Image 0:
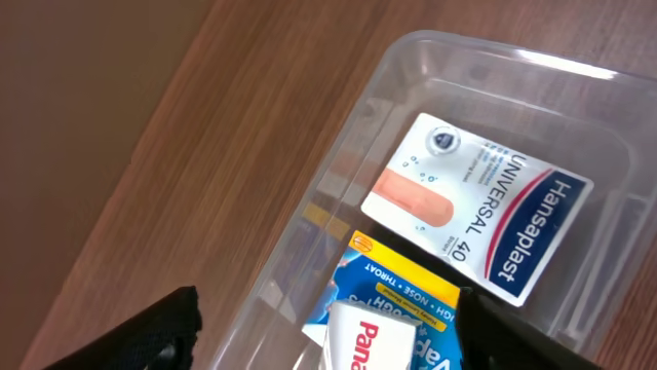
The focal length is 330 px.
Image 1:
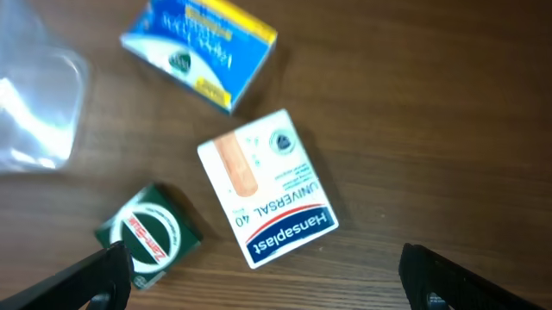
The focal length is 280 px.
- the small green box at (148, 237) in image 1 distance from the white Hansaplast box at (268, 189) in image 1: 4.2 inches
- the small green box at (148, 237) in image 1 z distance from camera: 9.0 inches
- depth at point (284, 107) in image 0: 12.8 inches
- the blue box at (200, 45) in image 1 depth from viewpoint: 9.7 inches
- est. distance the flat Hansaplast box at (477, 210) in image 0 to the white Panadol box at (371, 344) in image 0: 3.9 inches
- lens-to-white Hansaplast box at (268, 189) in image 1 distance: 9.0 inches
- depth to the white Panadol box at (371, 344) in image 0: 7.3 inches
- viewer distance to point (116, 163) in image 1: 10.1 inches
